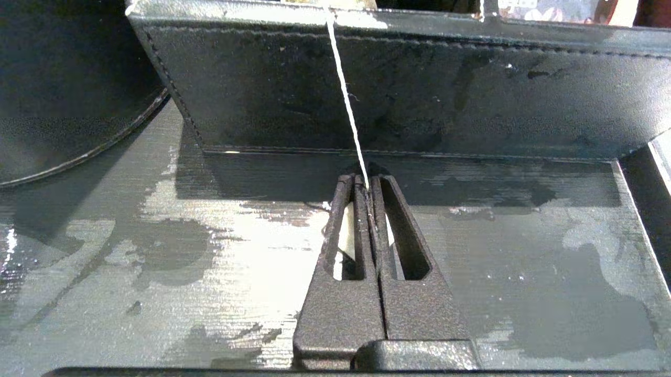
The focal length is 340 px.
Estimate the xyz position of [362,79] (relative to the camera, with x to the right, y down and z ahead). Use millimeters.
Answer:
(7, -30, 90)

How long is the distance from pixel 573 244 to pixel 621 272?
0.77 inches

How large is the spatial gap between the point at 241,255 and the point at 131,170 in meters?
0.050

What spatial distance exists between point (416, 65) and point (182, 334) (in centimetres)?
10.3

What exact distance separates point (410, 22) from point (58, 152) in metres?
0.114

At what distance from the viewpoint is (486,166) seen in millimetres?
133

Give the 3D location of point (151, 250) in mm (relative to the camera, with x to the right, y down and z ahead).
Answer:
(-60, 18, 111)

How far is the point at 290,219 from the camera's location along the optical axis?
0.388 feet

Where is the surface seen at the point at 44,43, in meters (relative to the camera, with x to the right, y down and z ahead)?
(-0.076, -0.039, 0.089)

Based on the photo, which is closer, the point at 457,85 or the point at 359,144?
the point at 457,85

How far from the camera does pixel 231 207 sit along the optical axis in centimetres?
11.8

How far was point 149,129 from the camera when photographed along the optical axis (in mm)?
125

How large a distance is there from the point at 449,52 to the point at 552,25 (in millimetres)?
25

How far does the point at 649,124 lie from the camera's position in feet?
0.381

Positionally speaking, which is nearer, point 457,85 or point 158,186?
point 457,85

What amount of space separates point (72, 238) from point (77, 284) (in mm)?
15

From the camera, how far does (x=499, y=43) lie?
0.081 meters

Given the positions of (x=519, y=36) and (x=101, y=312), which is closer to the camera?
(x=519, y=36)

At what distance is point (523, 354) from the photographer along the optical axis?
11.3 cm

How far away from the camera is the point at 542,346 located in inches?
4.50

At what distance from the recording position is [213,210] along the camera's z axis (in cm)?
11.7
